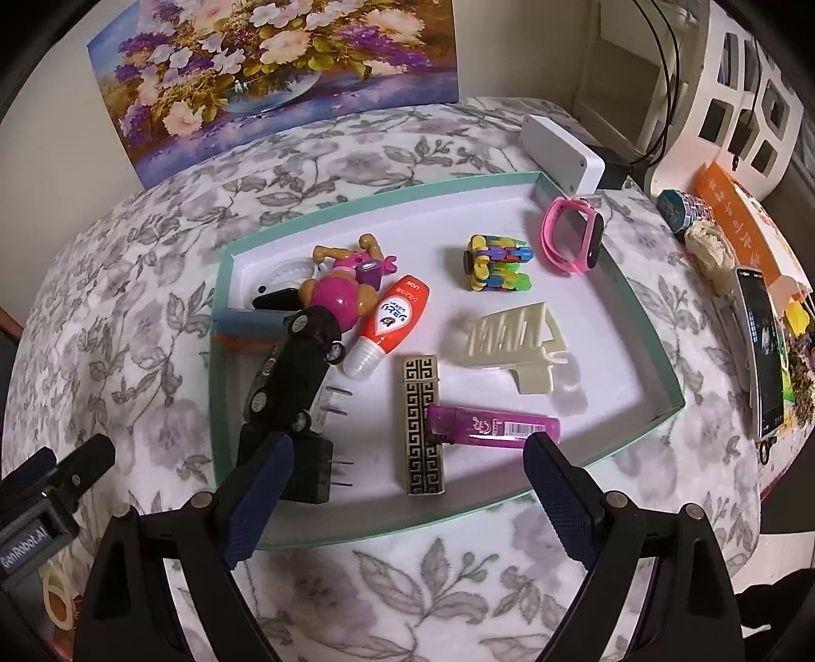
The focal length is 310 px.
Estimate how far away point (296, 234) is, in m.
0.239
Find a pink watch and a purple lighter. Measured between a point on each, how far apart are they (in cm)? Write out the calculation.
Pink watch: pixel (590, 249), depth ≈ 18.4 cm
Purple lighter: pixel (448, 423), depth ≈ 15.6 cm
Gap across the image ≈ 15.3 cm
Depth gap = 18.4 - 15.6 = 2.8 cm
Total distance = sqrt(gap across the image^2 + depth gap^2) = sqrt(15.3^2 + 2.8^2) = 15.6 cm
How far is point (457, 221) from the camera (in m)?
0.247
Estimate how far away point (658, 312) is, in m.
0.200
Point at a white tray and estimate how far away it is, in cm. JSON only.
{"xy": [618, 376], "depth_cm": 18.1}
